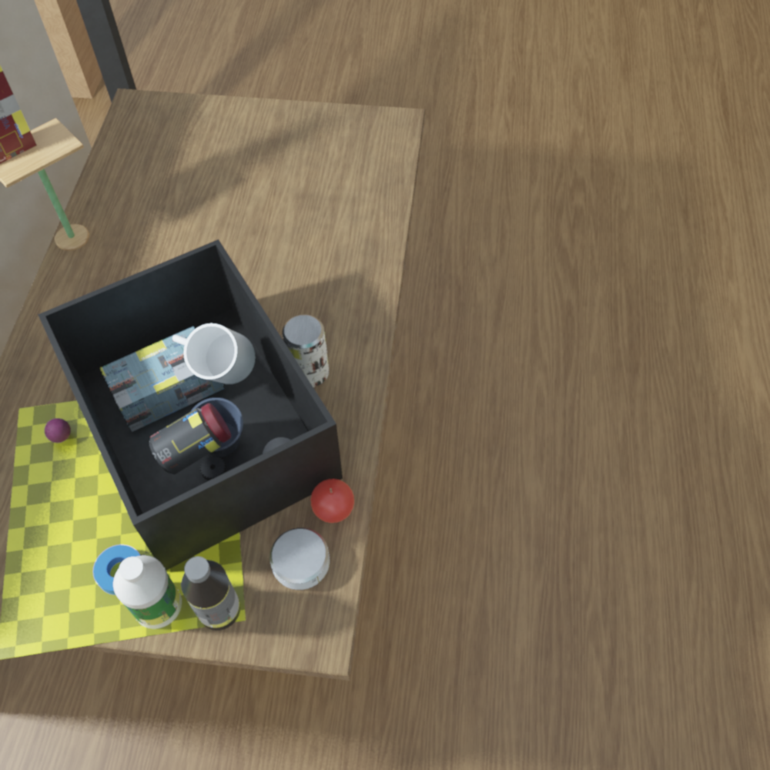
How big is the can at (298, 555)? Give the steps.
Actual size ≈ 8.8 cm
Endpoints: (290, 529), (309, 587)
Apparent size = √((309 - 290)² + (587 - 529)²) = 61 px
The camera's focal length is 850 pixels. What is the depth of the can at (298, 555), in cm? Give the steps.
Distance from the camera = focal length · actual size / apparent size = 850 · 8.8 / 61 = 122.6 cm
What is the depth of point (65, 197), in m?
1.91
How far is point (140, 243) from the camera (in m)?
1.60
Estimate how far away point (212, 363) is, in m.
1.35
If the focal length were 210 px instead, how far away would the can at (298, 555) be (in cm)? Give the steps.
Distance from the camera = focal length · actual size / apparent size = 210 · 8.8 / 61 = 30.3 cm
